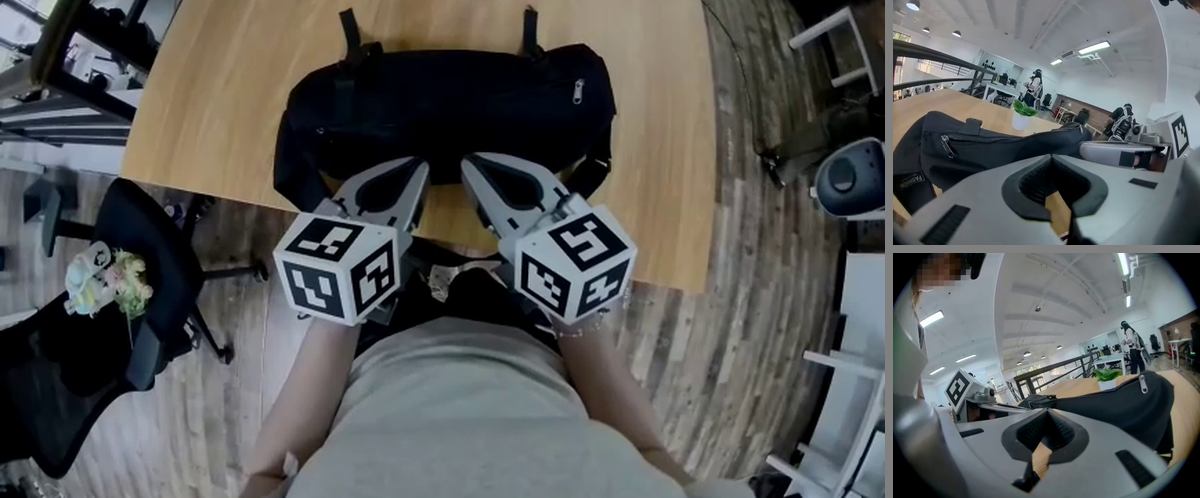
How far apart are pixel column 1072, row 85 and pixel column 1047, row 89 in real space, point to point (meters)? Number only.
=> 1.89
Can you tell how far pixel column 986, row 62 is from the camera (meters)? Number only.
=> 4.52
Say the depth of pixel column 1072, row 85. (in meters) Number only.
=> 4.40
